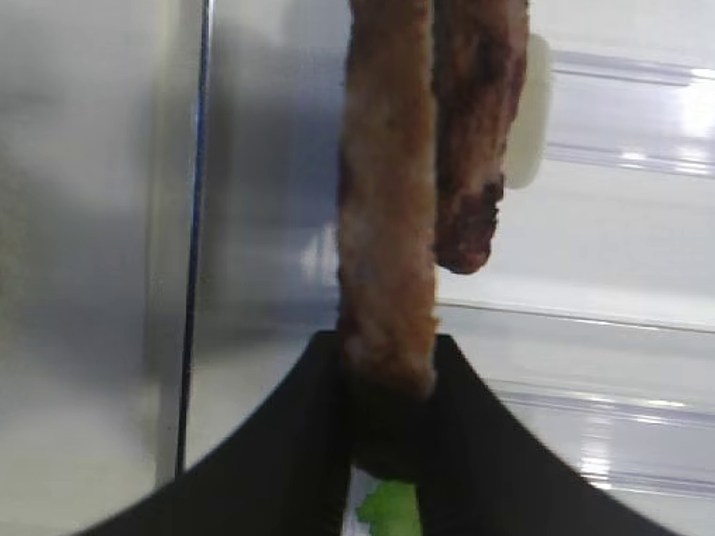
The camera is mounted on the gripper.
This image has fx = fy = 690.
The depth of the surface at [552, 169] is 229 millimetres.
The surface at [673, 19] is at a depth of 215 millimetres.
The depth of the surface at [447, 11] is 135 millimetres.
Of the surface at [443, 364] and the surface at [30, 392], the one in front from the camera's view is the surface at [443, 364].
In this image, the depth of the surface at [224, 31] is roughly 219 millimetres.
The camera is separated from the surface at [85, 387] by 251 millimetres.
